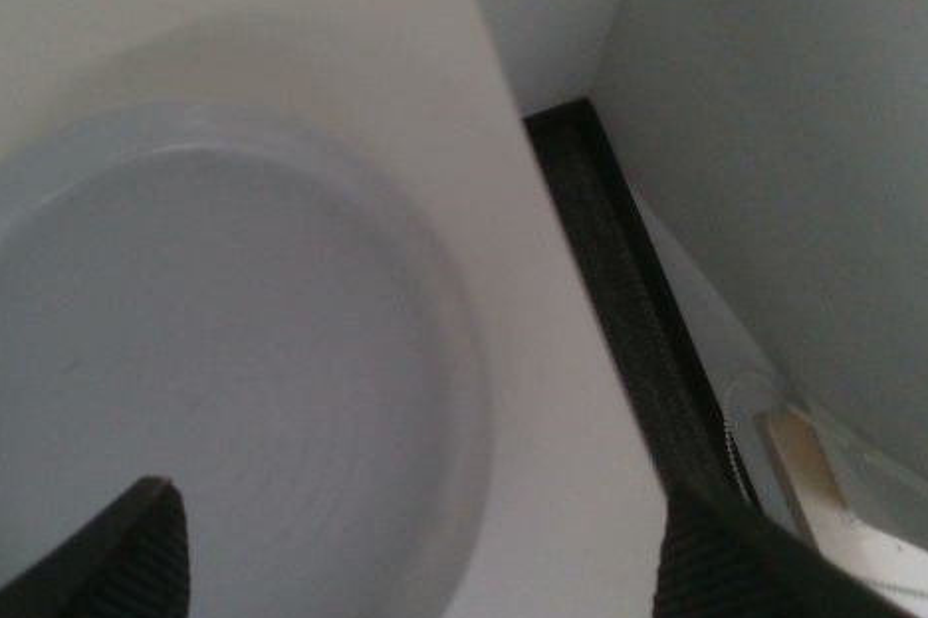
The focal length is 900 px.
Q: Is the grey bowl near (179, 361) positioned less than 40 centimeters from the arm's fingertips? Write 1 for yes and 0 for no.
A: 1
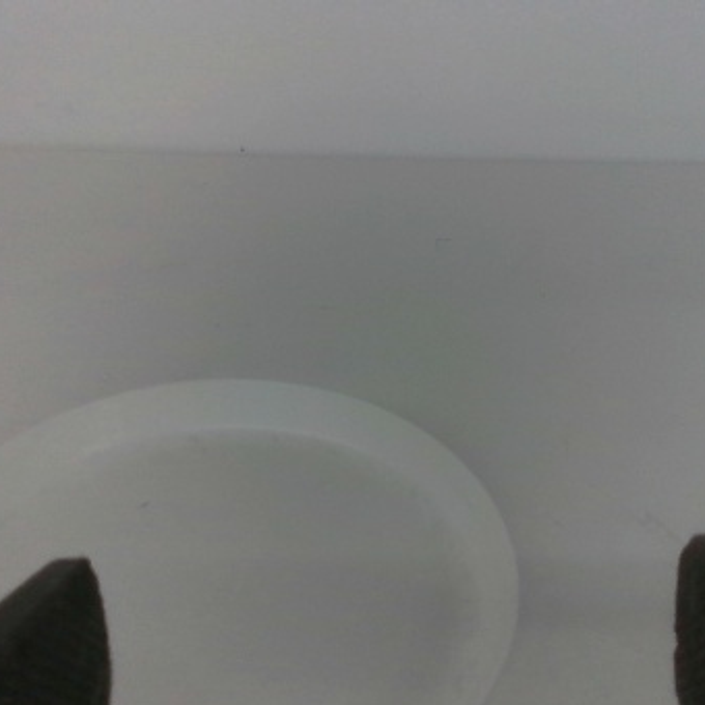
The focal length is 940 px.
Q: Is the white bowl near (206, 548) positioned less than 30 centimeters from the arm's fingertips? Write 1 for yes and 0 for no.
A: 1
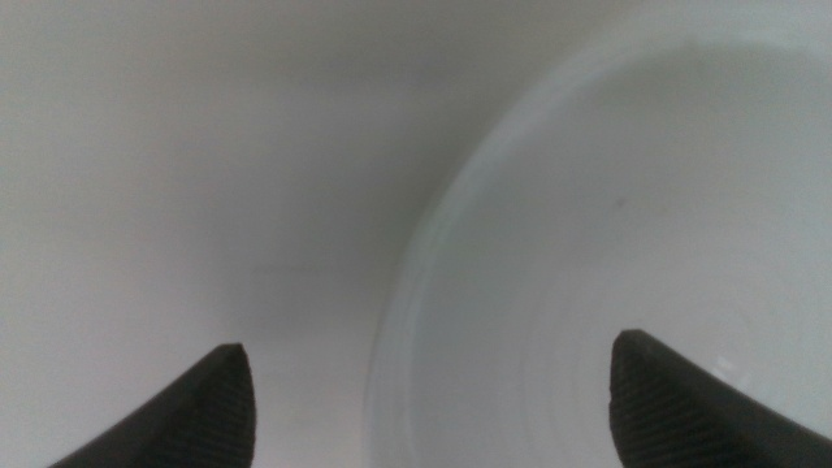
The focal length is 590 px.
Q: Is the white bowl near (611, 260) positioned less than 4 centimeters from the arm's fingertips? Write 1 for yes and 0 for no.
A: 0
